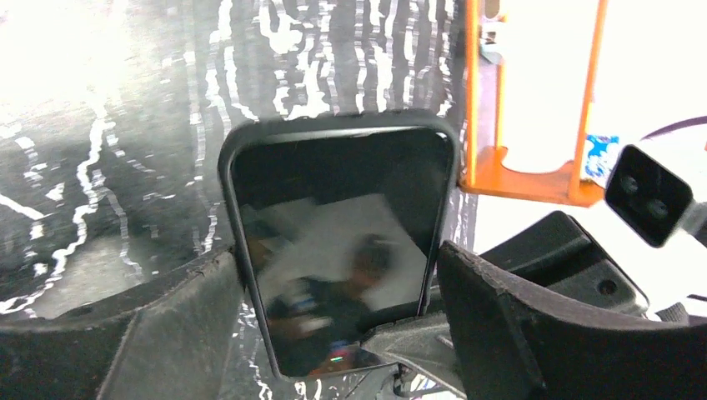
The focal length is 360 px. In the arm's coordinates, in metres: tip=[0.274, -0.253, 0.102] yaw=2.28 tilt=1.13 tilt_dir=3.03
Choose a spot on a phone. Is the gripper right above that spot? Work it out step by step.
Phone: pixel (342, 242)
Going straight down, the gripper lands at: (341, 246)
Gap right in the picture ≈ -0.016 m
Gap up in the picture ≈ 0.008 m
Picture right, in the arm's axes = (cos(yaw), sin(yaw)) = (cos(2.28), sin(2.28)) = (-0.651, 0.759)
Picture up, in the arm's axes = (-sin(yaw), cos(yaw)) = (-0.759, -0.651)
Move = gap right × picture right + gap up × picture up = -0.016 × (-0.651, 0.759) + 0.008 × (-0.759, -0.651) = (0.004, -0.017) m
Target = tip + move = (0.274, -0.253) + (0.004, -0.017) = (0.278, -0.270) m
Length of the move = √(0.004² + (-0.017)²) = 0.017 m
Lined up (within 0.02 m)? 0.017 < 0.02, so yes
